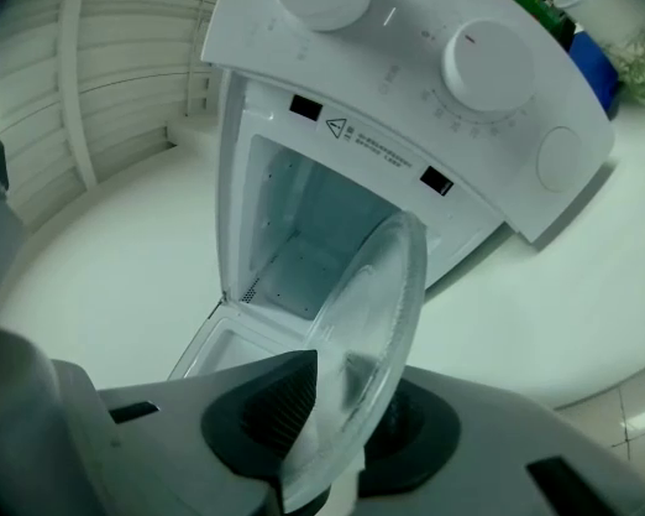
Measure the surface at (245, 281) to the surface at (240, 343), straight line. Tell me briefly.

It comes to 0.105 m.

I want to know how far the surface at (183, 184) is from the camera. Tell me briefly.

It's roughly 1.204 m from the lens.

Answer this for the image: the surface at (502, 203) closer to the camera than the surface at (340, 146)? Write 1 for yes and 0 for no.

1

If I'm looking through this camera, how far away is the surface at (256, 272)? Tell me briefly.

0.353 m.

